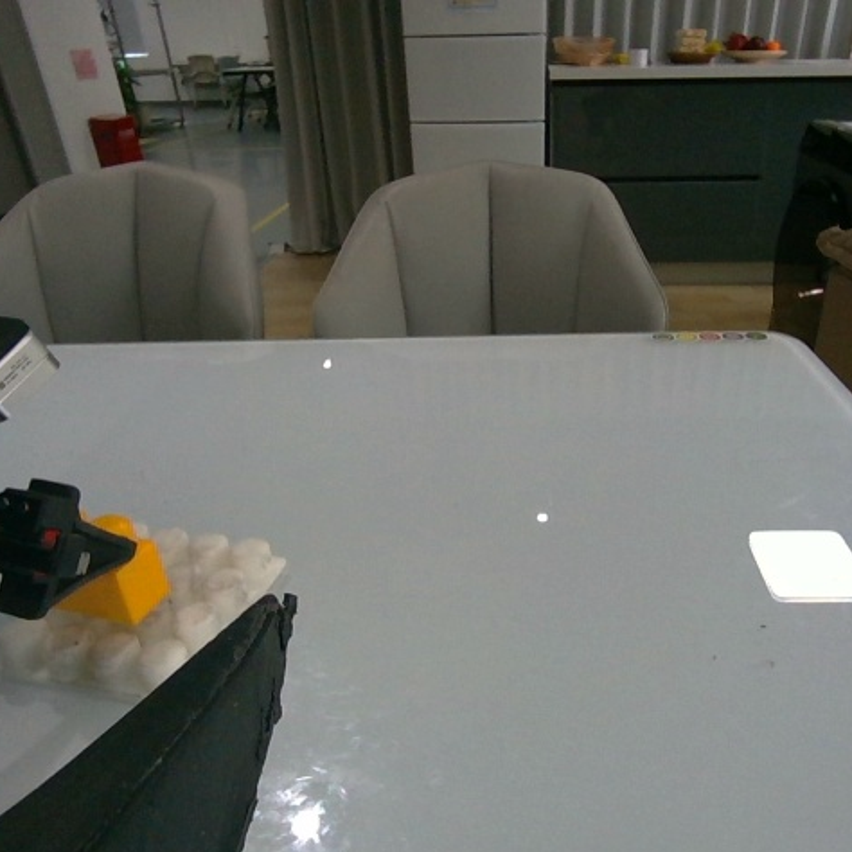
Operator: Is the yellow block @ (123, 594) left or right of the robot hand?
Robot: Left, judging by the image.
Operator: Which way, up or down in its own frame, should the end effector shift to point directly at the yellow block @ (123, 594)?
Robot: The gripper should go down.
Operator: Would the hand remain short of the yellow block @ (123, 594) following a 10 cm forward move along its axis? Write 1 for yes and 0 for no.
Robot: 1
